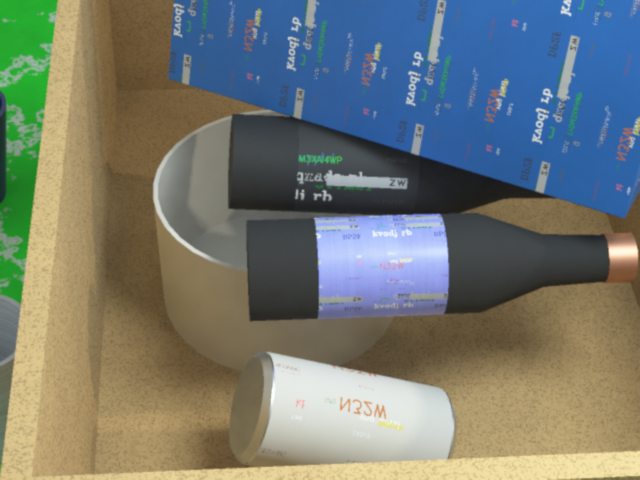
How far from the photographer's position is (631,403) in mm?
913

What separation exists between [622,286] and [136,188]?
369mm

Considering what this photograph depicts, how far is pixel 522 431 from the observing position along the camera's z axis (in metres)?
0.893

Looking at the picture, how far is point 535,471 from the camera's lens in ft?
1.950

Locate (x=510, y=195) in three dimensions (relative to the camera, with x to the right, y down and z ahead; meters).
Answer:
(0.122, -0.028, 0.889)

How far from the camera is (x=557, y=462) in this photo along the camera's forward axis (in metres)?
0.598

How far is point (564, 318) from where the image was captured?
38.17 inches

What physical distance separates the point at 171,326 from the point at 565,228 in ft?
1.001

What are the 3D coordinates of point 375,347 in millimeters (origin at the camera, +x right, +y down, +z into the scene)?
(38, 73, 945)

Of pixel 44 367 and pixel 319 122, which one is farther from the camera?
pixel 319 122

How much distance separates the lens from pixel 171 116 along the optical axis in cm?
113.0

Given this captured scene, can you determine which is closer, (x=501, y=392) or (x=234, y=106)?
(x=501, y=392)

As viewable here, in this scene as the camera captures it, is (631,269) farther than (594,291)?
No

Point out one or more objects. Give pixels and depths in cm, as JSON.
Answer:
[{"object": "can", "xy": [335, 416], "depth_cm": 79.1}]

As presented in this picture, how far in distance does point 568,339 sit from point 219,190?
27.0 cm

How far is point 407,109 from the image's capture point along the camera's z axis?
32.57 inches

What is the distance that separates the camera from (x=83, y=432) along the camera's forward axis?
31.53 inches

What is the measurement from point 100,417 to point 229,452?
8.8cm
